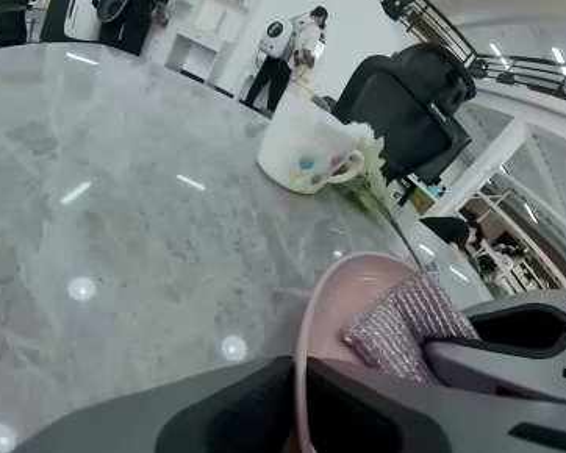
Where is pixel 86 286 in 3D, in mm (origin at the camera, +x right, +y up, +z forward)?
(-91, -26, 89)

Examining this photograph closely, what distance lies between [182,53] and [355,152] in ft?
11.846

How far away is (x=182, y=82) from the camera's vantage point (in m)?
0.387

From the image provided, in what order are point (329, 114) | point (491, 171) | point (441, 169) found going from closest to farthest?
point (329, 114)
point (441, 169)
point (491, 171)

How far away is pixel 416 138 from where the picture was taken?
72.0 centimetres

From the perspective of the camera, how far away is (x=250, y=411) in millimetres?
67

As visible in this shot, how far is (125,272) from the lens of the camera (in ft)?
0.347

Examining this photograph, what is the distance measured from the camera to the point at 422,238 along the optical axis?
0.466 meters

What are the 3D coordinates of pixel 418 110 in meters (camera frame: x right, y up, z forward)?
(0.413, 0.368, 0.633)

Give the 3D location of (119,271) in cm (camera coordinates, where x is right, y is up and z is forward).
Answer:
(-8.2, -2.1, 10.4)

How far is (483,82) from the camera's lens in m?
2.779

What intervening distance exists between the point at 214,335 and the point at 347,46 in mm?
3800

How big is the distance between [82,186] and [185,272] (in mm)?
90

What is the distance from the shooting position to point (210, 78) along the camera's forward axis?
2.847 meters

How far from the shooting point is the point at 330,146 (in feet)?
0.766

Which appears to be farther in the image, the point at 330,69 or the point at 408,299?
the point at 330,69

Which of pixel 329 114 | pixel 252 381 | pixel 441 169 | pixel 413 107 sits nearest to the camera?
pixel 252 381

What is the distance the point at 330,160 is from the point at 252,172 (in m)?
0.085

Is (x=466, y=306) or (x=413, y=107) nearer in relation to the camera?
(x=466, y=306)

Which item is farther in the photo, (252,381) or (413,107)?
(413,107)

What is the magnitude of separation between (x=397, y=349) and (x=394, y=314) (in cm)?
2.4

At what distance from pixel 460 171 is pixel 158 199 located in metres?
5.621

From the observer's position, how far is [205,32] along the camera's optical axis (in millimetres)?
2466
